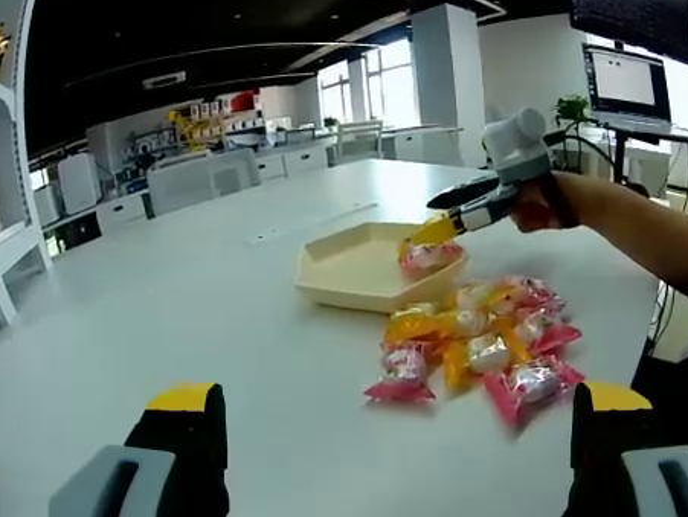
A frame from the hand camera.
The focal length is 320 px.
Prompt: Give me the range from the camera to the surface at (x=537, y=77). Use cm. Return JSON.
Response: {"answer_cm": 344.8}

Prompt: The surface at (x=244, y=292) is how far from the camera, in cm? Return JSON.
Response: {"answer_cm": 41.9}

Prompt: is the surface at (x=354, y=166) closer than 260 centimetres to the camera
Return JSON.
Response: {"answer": true}

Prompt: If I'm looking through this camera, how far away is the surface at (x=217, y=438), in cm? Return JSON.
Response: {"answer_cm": 7.7}

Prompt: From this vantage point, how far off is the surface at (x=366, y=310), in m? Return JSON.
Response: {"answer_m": 0.323}

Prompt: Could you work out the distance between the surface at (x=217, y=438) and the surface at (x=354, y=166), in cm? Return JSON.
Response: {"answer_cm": 126.6}

